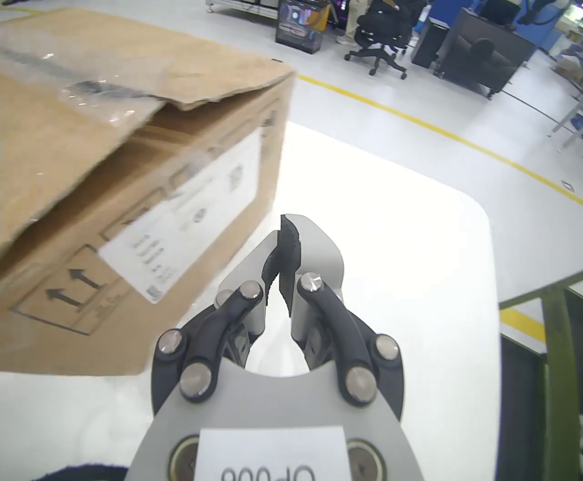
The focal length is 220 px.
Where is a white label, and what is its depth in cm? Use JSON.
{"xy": [152, 253], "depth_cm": 12.5}
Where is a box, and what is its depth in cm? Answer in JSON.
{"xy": [142, 139], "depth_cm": 10.9}
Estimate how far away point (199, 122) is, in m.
0.120
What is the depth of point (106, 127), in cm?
8.6
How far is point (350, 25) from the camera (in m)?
2.373
